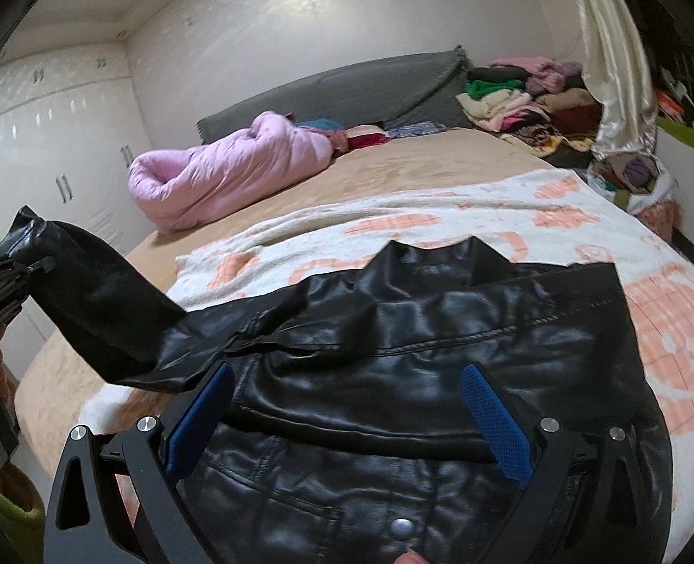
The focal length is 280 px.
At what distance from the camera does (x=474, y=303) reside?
254 millimetres

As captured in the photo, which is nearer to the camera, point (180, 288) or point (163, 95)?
point (180, 288)

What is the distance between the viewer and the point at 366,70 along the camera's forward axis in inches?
62.18

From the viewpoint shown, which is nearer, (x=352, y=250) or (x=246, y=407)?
(x=246, y=407)

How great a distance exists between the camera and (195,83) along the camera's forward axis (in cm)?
175.2

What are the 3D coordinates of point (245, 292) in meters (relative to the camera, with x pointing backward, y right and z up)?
(-0.457, -0.173, -0.017)

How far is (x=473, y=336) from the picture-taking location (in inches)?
9.04

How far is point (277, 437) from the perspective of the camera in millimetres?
205

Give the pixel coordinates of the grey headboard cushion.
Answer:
[341, 94]

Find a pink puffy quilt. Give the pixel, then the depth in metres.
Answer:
(222, 167), 0.918 metres

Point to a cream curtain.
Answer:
(621, 76)

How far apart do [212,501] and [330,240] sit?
0.460m

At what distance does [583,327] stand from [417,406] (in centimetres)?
17.1

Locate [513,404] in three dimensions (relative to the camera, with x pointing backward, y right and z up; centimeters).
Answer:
(-7.4, 5.4, -4.0)

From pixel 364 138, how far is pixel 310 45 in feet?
3.388

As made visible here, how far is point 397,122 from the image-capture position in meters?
1.680

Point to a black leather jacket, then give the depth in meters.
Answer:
(442, 352), 0.234 meters

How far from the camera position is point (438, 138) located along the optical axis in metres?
1.307

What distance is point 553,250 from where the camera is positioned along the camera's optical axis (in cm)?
33.3

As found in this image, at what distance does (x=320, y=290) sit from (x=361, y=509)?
0.870 feet

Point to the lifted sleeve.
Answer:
[89,287]

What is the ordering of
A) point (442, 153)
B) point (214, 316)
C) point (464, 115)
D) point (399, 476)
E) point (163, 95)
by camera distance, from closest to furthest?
point (399, 476)
point (214, 316)
point (442, 153)
point (464, 115)
point (163, 95)
